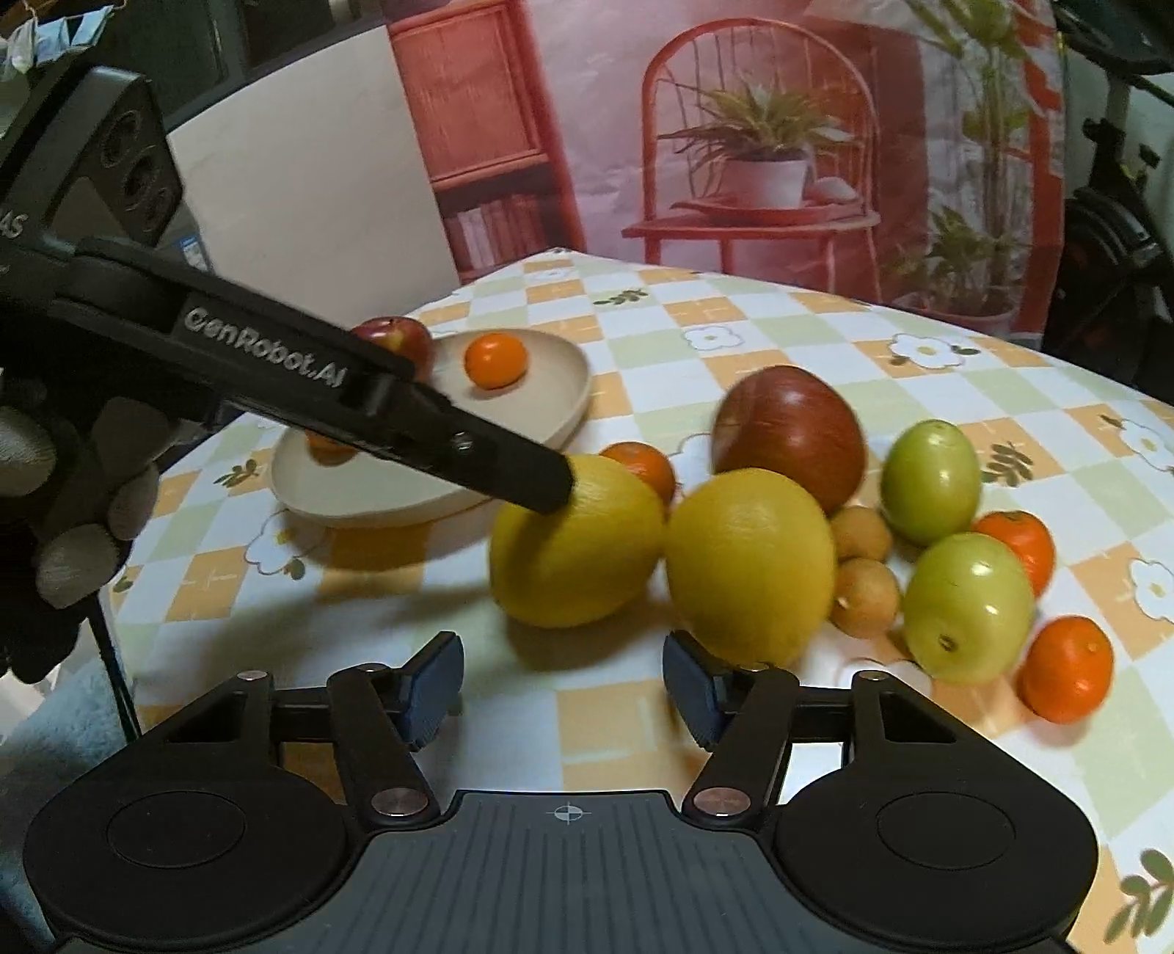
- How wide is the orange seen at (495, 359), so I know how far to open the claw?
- 0.041m
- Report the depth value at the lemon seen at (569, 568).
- 0.167m
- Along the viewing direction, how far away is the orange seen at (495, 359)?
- 0.331m
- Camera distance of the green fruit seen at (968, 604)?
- 0.126m
